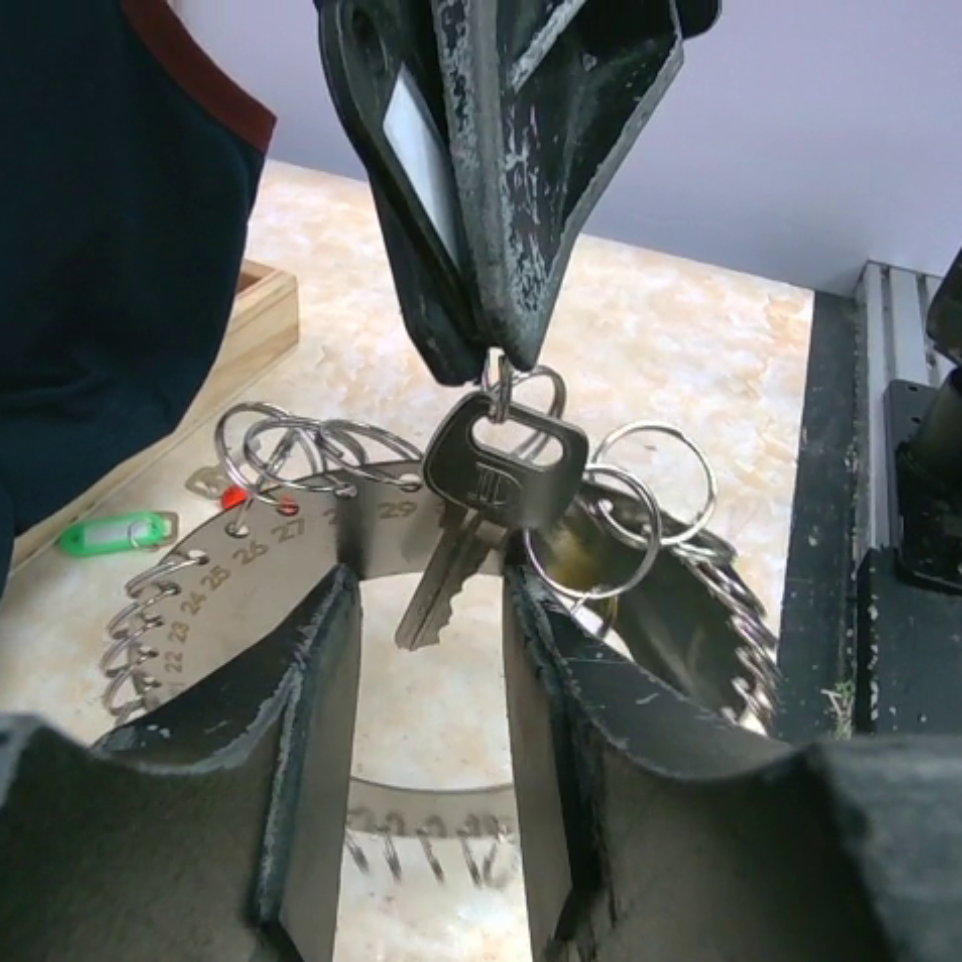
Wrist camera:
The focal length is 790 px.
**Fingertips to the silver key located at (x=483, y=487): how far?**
~0.031 m

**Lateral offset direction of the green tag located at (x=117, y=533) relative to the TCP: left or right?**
left

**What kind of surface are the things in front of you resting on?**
A cream, marble-patterned tabletop

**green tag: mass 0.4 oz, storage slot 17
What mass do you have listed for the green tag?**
The green tag's mass is listed as 0.4 oz.

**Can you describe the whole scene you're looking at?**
A dark, worn gripper tip is holding a silver key by a small ring above a flat metal ring stamped with numbers and lined with wire loops. Two more dark jaws reach in from the bottom of the view. Around them are a green tag, part of a wooden box, dark blue fabric with a reddish-brown edge, and a pale purple-grey wall behind.

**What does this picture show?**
It shows a silver key hanging from a dark gripper tip over a numbered metal key ring holder on a pale table.

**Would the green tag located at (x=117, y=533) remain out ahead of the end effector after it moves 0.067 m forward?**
yes

